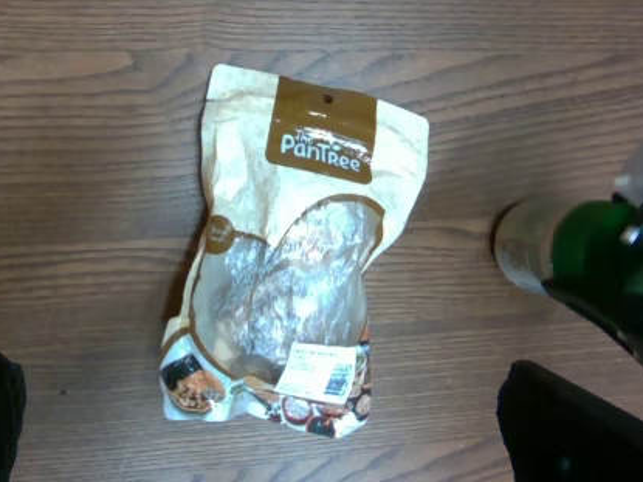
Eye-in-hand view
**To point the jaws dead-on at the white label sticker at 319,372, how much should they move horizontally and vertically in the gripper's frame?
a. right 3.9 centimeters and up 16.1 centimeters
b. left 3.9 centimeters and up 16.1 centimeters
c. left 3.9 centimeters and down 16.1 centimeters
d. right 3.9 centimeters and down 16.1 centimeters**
d

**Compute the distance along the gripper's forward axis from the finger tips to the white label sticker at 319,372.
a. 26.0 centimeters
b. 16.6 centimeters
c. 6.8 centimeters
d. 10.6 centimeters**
b

